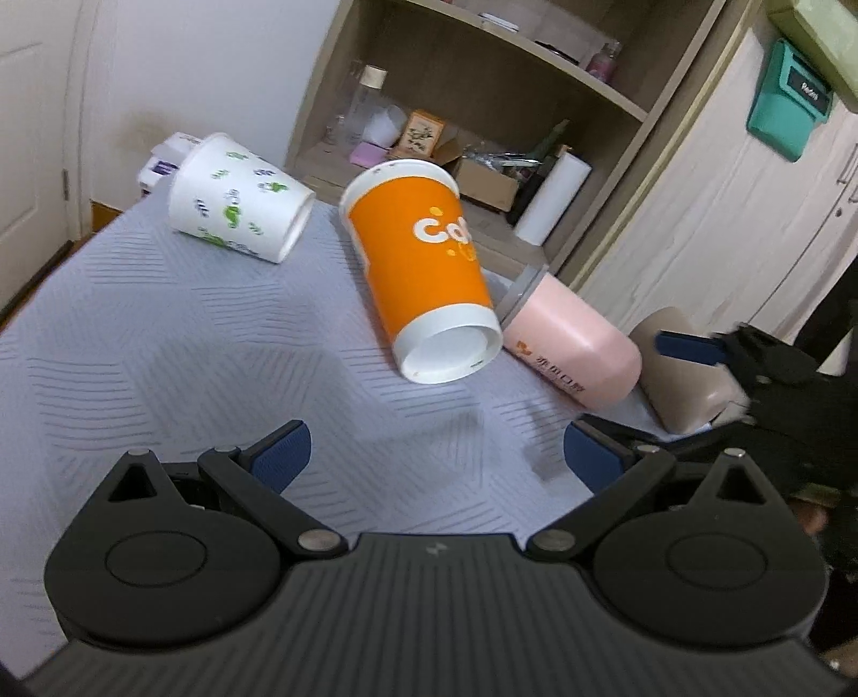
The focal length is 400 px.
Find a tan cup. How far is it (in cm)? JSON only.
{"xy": [681, 376], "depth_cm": 29.7}
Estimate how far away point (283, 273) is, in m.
0.246
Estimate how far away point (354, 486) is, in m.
0.170
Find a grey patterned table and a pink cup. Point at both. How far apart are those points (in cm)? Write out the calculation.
Grey patterned table: pixel (161, 349), depth ≈ 16.8 cm
Pink cup: pixel (574, 343), depth ≈ 25.8 cm
Gap across the image ≈ 23.2 cm
Depth gap = 25.8 - 16.8 = 9.0 cm
Total distance = √(gap across the image² + depth gap²) = √(23.2² + 9.0²) = 24.9 cm
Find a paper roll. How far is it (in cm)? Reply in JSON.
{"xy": [553, 199], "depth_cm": 64.3}
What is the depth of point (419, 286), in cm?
21.0
